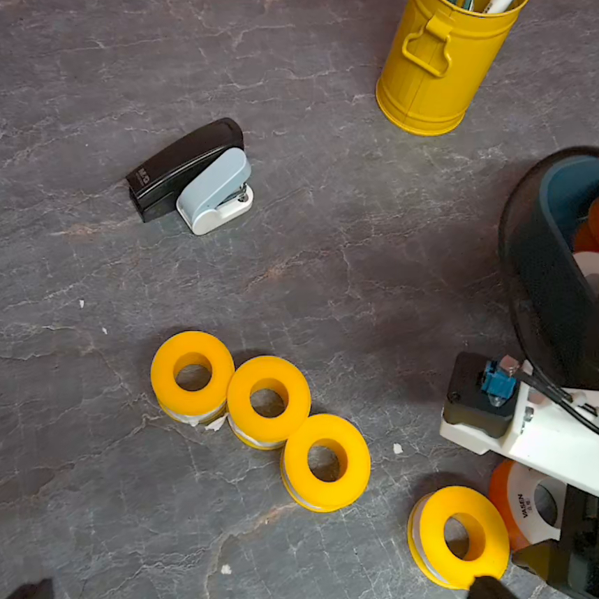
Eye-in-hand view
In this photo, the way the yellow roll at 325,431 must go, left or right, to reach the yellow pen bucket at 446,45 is right.
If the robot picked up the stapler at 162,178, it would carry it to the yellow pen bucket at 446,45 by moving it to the right in the frame.
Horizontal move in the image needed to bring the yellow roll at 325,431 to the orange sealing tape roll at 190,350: left.
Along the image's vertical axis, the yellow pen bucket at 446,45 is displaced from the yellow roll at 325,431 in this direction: up.
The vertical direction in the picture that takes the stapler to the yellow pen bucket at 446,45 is up.
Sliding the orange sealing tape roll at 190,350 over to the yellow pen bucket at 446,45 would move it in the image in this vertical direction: up.
